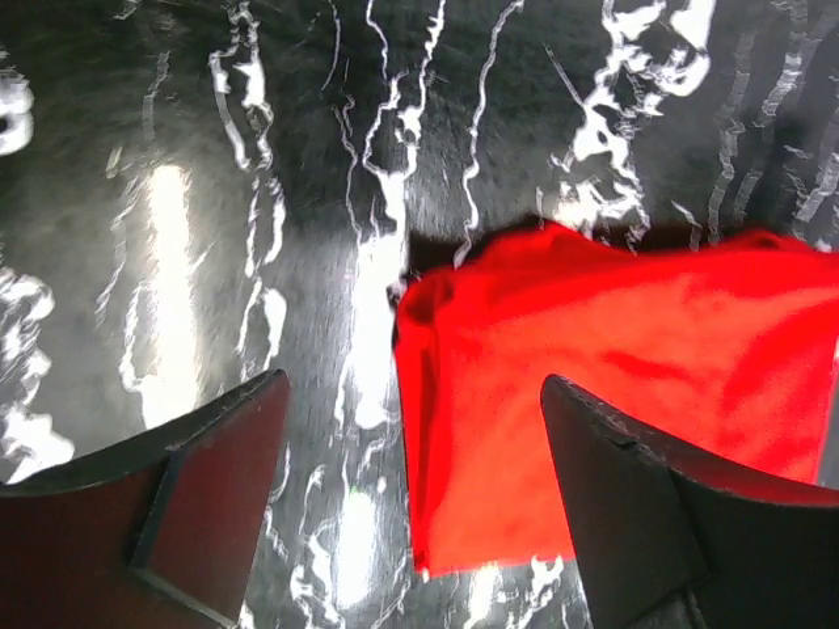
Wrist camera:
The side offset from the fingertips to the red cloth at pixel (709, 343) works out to 152 millimetres to the right.
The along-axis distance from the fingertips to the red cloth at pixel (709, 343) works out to 82 millimetres.
